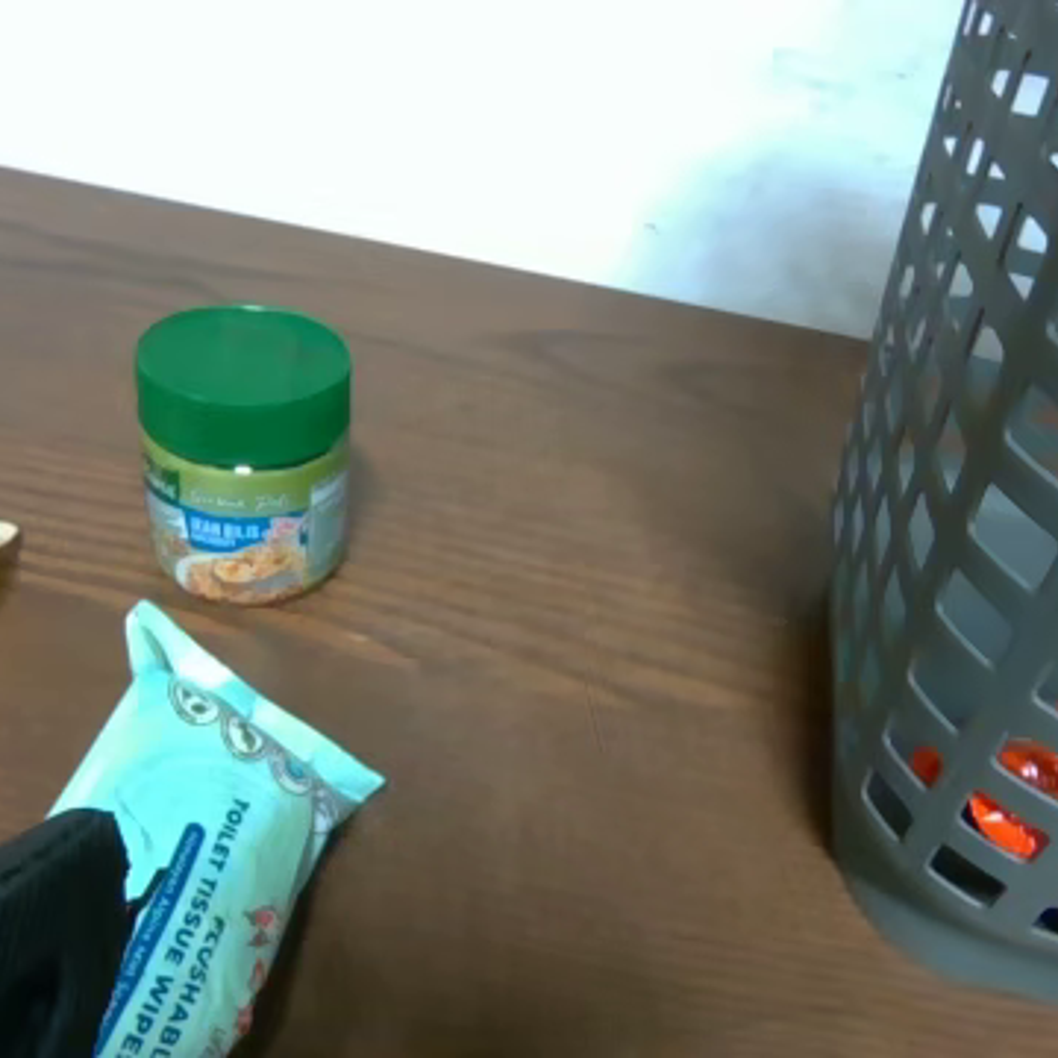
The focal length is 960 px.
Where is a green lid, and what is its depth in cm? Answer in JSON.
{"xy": [242, 365], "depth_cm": 29.7}
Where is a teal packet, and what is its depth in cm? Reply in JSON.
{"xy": [227, 789], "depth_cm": 22.4}
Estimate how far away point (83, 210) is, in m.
0.554
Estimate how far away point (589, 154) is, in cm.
56.2
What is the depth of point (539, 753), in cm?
30.8
